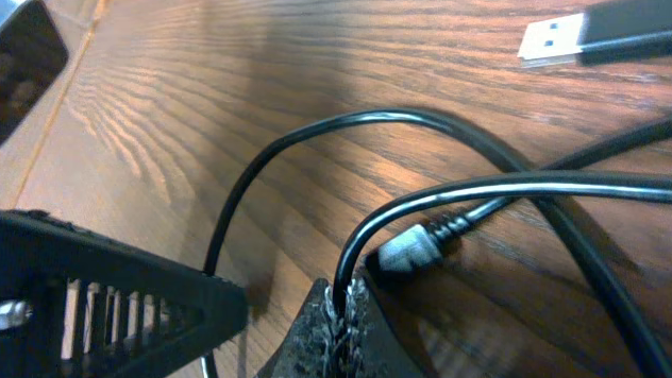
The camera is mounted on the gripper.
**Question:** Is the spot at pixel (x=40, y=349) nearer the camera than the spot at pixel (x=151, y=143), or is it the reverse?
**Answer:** spot at pixel (x=40, y=349)

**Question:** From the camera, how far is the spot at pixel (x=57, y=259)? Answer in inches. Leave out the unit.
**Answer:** 3.4

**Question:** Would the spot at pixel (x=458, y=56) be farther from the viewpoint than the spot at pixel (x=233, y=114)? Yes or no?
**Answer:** no

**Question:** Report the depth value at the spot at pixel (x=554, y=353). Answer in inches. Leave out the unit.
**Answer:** 2.8

